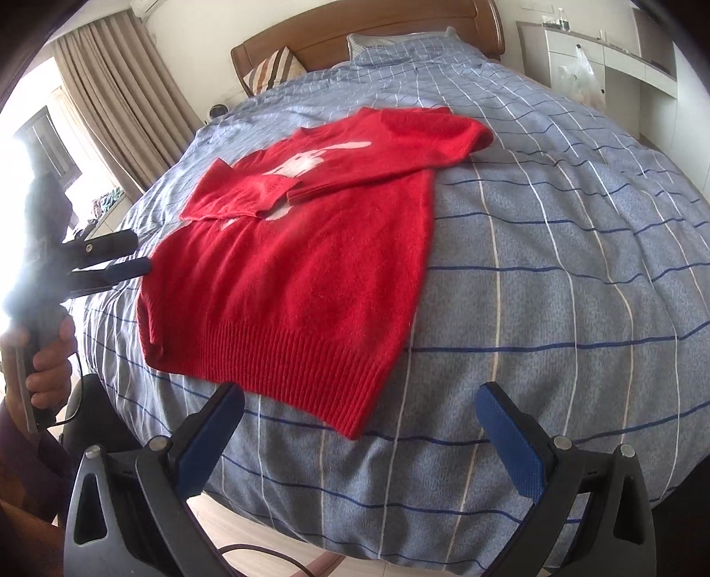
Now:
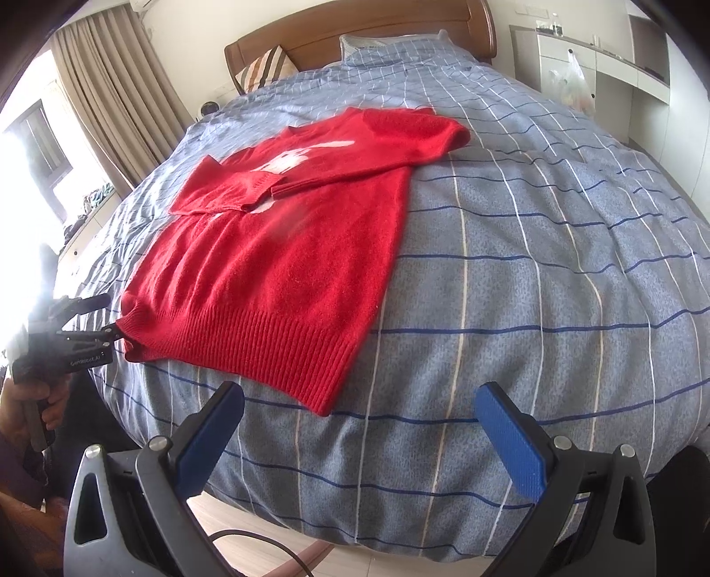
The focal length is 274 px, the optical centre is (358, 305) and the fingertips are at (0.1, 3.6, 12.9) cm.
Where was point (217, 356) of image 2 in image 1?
[237, 374]
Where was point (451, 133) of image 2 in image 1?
[474, 134]
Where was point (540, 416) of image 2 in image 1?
[571, 435]
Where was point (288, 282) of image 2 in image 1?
[311, 297]
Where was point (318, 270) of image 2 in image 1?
[343, 284]
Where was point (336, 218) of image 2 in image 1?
[358, 226]
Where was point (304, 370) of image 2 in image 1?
[332, 391]
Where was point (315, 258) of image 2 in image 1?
[339, 270]
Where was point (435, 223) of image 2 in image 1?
[464, 232]
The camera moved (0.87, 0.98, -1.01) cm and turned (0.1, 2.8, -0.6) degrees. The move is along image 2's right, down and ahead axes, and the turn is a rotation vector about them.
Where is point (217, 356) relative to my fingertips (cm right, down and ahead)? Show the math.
Same point in image 1: (237, 374)
Lens distortion: significant, but it mostly cancels in the depth
Corrected for the turn = (237, 374) rotated by (-0.1, -2.8, 0.6) degrees = (220, 375)
Shift in y = 375 - 356 = 19 px
Pixels from centre = 375 - 305 = 70 px
Depth = (focal length * move down - pixels from centre * move ahead) / shift = (274 * 0.98 - 70 * (-1.01)) / 19 = (268.52 - (-70.7)) / 19 = 339.22 / 19 = 17.9 cm
Right of the camera ≈ -10.3 cm
Down from the camera ≈ 3.7 cm
From the fingertips = (right, down, depth) - fingertips = (-10.3, 3.7, 17.9) - (0.1, 3.6, 12.9) = (-10.4, 0.1, 5.0) cm
Is that point where the fingertips would close? no
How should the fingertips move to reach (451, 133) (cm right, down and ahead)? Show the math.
Same point in image 1: (474, 134)
Lens distortion: too large to triangulate
Estimated depth ≈ 21.3 cm
Right of the camera ≈ 8.8 cm
Down from the camera ≈ -16.4 cm
From the fingertips = (right, down, depth) - fingertips = (8.8, -16.4, 21.3) - (0.1, 3.6, 12.9) = (8.7, -20.0, 8.4) cm
Is that point where the fingertips would close? no
